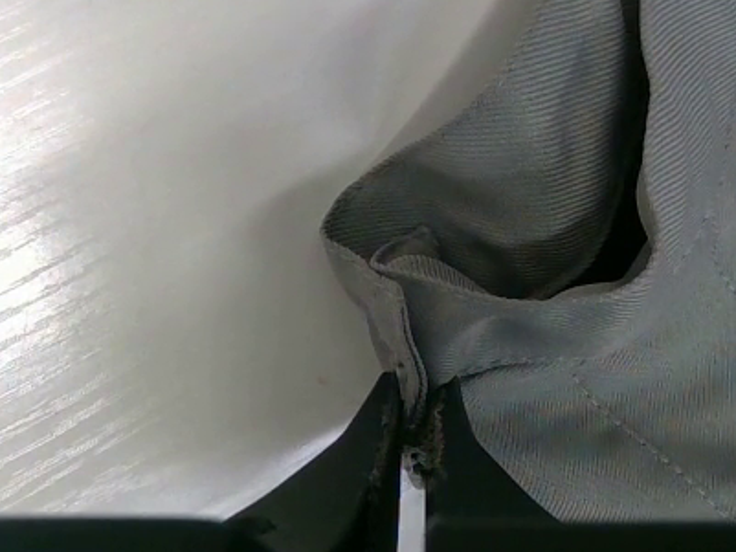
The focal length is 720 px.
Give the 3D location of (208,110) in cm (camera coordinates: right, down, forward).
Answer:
(-2.9, -3.0, 13.9)

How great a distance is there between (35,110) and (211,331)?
0.163 ft

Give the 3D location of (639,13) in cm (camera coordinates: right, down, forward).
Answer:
(5.8, -5.6, 15.1)

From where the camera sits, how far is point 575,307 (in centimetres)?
14.7

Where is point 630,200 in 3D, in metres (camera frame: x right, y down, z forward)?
(0.058, -0.017, 0.155)

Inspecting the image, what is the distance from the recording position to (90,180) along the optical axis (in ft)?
0.449

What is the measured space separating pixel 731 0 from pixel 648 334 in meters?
0.079

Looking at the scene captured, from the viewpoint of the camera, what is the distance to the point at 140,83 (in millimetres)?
135

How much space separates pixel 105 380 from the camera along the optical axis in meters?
0.144

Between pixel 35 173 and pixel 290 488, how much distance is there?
80mm

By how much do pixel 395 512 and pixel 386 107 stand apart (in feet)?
0.291

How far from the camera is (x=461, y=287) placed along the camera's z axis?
0.444ft

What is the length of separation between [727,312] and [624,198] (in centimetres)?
4.3

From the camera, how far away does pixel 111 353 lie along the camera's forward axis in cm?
14.4

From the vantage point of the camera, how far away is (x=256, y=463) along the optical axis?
15.5cm

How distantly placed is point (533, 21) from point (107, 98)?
0.083 meters

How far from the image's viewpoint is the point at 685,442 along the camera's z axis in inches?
6.62

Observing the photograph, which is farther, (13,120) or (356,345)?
(356,345)

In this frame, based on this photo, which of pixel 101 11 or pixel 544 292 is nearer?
pixel 101 11

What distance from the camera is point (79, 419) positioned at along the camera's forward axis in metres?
0.145
